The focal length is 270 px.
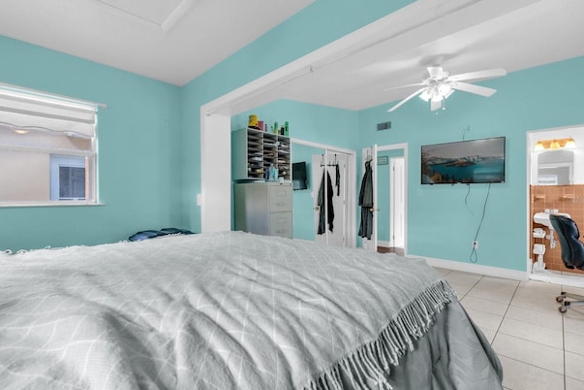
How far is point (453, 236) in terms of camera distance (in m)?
4.12

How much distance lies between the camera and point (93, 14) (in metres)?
2.21

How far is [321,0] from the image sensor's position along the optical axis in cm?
204

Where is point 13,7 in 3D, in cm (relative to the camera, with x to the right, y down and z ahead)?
(-213, -143, 213)

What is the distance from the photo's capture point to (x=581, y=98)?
3.18 m

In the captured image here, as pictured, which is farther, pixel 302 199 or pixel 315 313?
pixel 302 199

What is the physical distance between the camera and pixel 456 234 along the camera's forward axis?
4.09 metres

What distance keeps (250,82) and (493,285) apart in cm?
370

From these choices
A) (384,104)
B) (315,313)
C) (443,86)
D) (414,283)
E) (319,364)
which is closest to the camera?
(319,364)

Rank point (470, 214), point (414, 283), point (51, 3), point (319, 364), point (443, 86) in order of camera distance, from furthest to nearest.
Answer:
point (470, 214) > point (443, 86) > point (51, 3) > point (414, 283) > point (319, 364)

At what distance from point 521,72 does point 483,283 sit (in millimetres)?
2814

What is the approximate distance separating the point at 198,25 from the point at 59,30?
1216 mm

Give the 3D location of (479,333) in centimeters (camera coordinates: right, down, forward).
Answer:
(82, 60, 116)

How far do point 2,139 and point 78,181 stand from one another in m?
0.68

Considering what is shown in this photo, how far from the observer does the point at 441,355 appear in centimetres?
102

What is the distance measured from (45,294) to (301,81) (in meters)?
2.10

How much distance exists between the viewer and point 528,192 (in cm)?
354

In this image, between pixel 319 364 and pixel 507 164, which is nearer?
pixel 319 364

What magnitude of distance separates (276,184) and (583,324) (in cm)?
314

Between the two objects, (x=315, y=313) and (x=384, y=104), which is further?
(x=384, y=104)

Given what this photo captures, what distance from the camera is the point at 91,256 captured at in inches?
47.7

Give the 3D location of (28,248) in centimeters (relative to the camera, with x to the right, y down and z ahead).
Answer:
(-246, 50, 257)

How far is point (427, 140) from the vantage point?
14.3 ft
